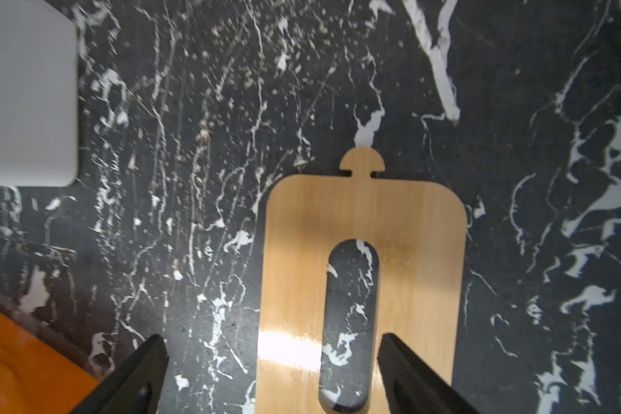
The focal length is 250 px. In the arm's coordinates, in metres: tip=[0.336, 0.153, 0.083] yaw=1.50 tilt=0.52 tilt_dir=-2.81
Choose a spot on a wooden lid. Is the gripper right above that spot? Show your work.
Wooden lid: at (413, 225)
Going straight down, the gripper lands at: (298, 290)
Error right in the image ≈ 0.066 m
Error up in the image ≈ 0.041 m
Image right, in the arm's axes = (cos(yaw), sin(yaw)) = (cos(1.50), sin(1.50)) = (0.071, 0.997)
Image up, in the arm's axes = (-sin(yaw), cos(yaw)) = (-0.997, 0.071)
Move = error right × image right + error up × image up = 0.066 × (0.071, 0.997) + 0.041 × (-0.997, 0.071) = (-0.036, 0.069) m
Target = tip + move = (0.336, 0.153) + (-0.036, 0.069) = (0.300, 0.222) m
Length of the move = √((-0.036)² + 0.069²) = 0.078 m
Lined up (within 0.02 m)? 0.078 ≥ 0.02, so no
